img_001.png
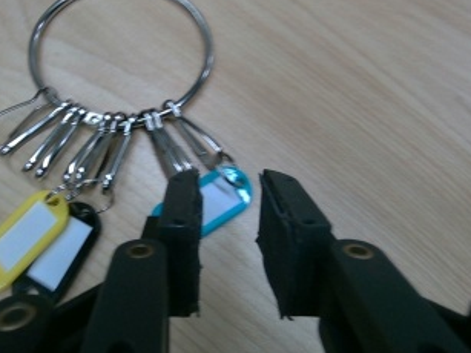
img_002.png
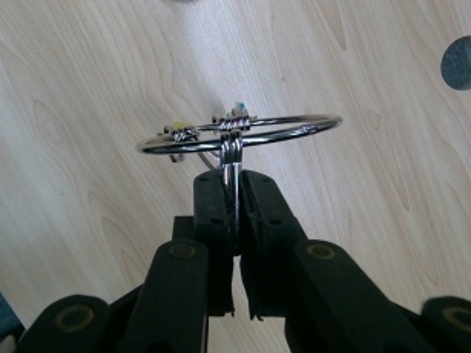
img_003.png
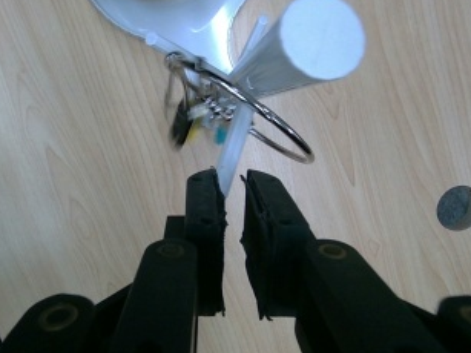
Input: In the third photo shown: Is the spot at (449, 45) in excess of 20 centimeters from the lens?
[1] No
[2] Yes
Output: 2
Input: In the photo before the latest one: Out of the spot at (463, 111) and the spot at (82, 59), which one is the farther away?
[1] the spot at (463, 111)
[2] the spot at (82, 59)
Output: 1
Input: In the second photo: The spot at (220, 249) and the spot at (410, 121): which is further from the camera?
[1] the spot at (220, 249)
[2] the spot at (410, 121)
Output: 2
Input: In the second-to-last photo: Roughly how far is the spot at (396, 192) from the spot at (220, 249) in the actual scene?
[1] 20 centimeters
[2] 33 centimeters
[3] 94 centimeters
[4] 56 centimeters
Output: 2
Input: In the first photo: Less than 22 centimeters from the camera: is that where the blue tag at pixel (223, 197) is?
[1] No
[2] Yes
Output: 2
